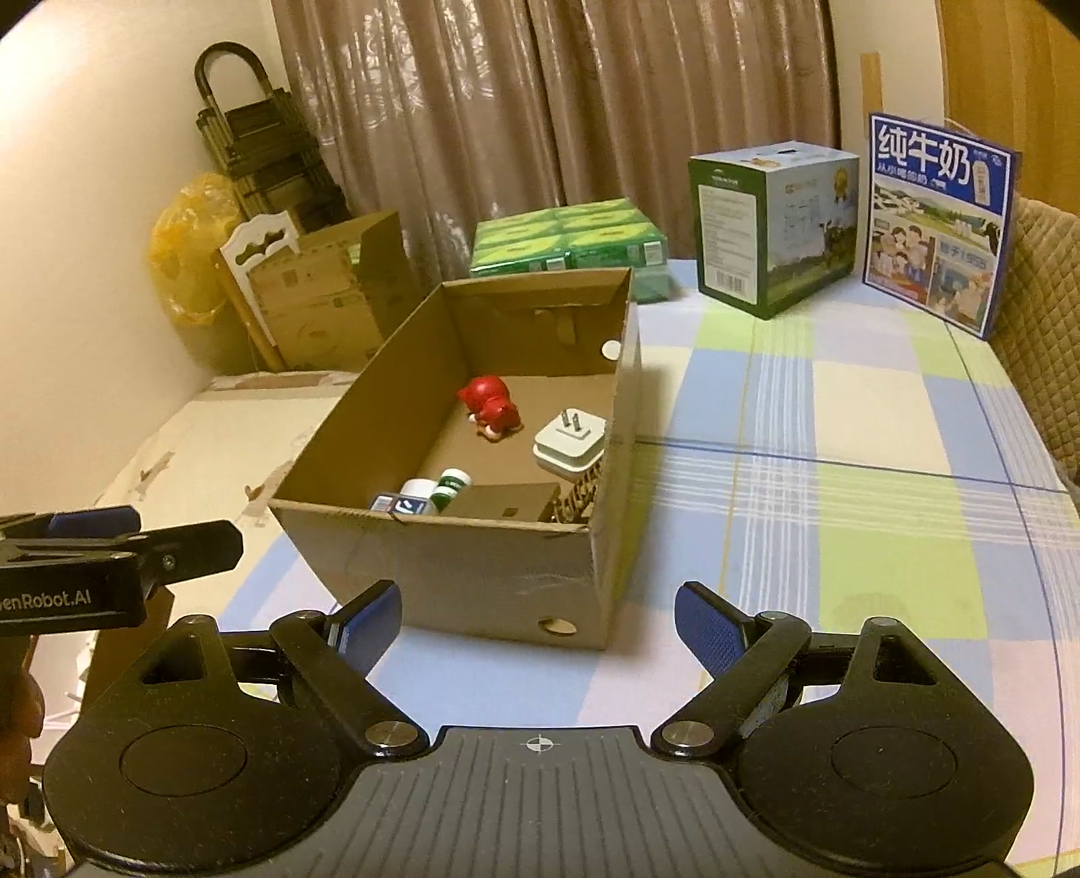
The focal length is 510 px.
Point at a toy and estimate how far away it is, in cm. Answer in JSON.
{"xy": [485, 394], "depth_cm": 50.4}
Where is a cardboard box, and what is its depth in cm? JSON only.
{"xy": [515, 580], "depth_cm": 27.7}
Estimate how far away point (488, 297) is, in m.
0.52
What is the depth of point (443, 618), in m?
0.33
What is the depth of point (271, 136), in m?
1.41
